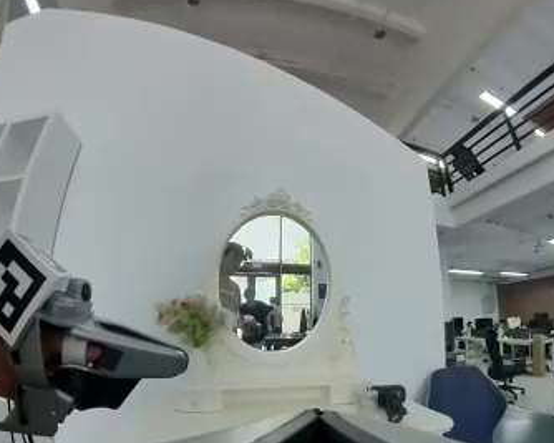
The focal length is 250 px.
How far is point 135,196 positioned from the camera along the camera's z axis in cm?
99.8

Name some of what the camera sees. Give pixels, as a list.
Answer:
- table (272,413)

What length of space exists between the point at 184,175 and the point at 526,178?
319.1cm

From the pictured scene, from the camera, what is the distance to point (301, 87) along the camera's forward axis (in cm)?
139.8

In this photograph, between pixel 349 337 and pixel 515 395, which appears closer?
pixel 349 337

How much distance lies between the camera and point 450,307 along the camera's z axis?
409.1 cm

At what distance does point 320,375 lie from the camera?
0.817 metres

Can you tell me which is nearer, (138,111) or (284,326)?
(284,326)

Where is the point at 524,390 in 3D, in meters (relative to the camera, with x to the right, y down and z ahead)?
(3.973, 2.467, 2.179)

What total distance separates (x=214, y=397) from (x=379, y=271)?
85.4 cm

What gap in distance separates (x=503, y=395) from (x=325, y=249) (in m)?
1.105

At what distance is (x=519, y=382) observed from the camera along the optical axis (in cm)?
253.1

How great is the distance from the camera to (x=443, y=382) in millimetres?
816

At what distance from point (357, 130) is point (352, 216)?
0.539 metres

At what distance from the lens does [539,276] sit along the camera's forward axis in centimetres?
356.6

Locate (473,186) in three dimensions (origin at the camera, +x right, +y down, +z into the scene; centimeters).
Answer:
(250.1, -60.5, 275.5)

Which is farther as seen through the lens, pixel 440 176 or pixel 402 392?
pixel 440 176

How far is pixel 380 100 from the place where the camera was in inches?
196.01
